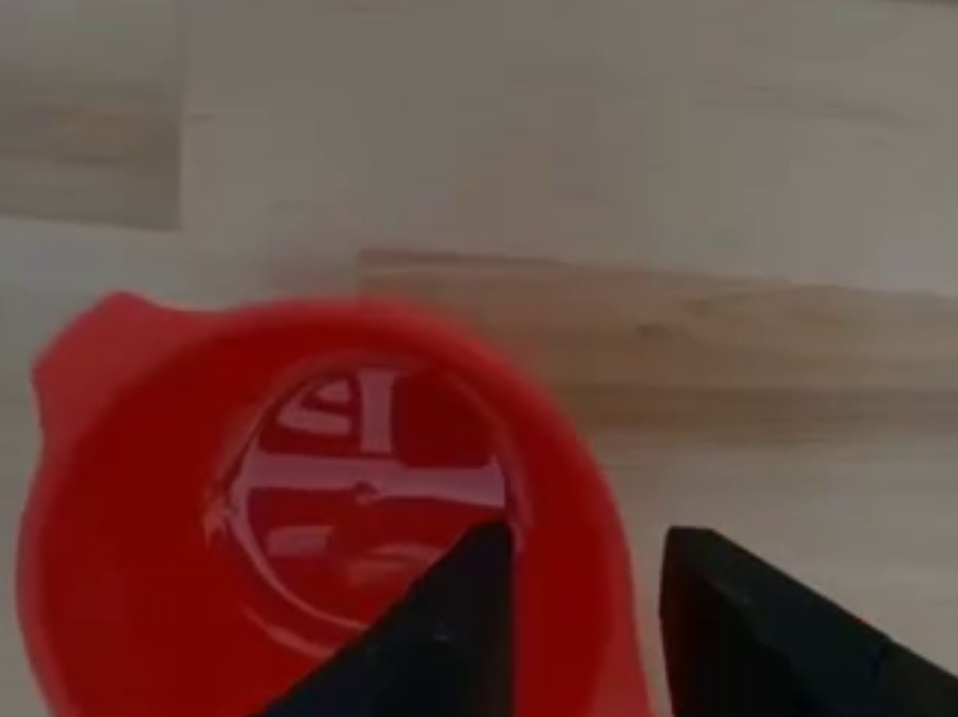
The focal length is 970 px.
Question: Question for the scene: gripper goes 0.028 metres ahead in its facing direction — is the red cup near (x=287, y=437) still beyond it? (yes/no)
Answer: yes

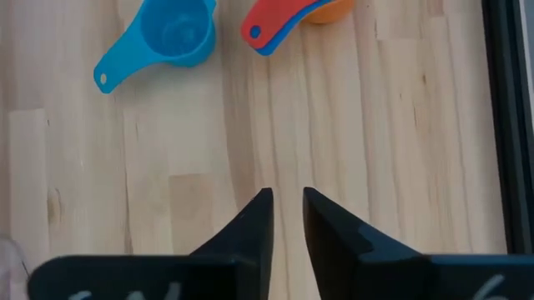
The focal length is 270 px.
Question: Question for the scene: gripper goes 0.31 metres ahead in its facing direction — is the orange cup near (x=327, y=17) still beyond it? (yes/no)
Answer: no

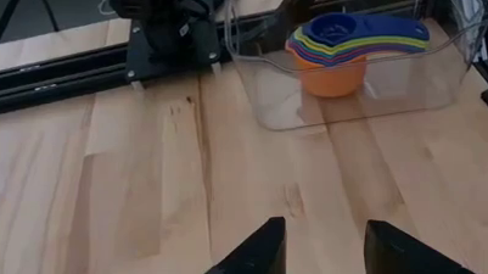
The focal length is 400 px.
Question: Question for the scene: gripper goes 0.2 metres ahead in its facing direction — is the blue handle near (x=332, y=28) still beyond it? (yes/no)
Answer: yes

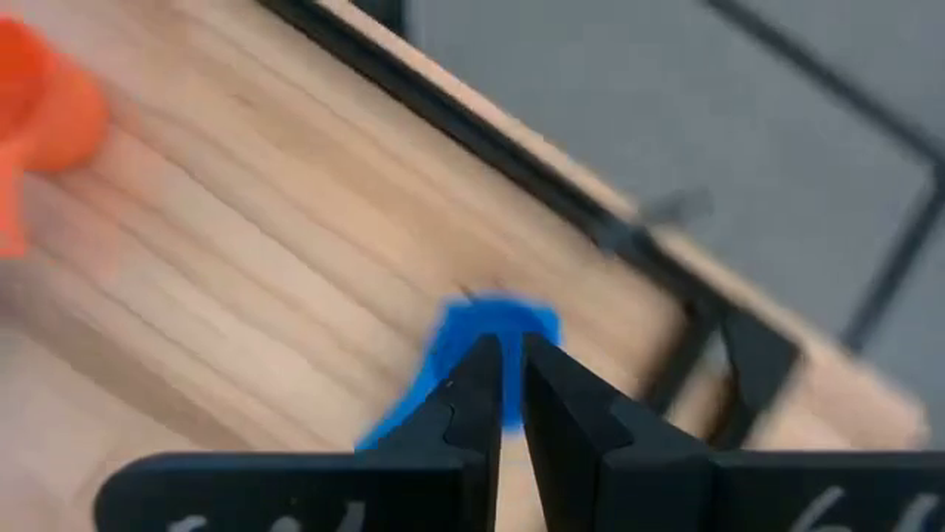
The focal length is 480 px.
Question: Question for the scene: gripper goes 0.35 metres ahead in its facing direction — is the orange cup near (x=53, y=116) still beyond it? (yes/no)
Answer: no

